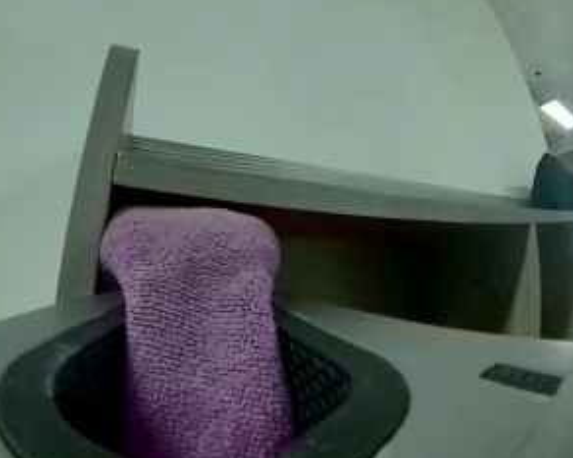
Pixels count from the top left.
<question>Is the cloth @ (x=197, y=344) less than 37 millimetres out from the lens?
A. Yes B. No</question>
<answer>B</answer>
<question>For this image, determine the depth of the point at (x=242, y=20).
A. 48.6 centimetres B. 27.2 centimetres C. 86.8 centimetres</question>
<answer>B</answer>
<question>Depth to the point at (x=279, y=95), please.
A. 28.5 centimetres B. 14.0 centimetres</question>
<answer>A</answer>
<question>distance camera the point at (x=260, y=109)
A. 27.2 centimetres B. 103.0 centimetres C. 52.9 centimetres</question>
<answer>A</answer>
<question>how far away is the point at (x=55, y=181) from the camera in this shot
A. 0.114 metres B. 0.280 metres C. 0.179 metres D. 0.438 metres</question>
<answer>C</answer>
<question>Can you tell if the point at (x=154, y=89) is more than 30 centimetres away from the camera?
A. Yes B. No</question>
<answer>B</answer>
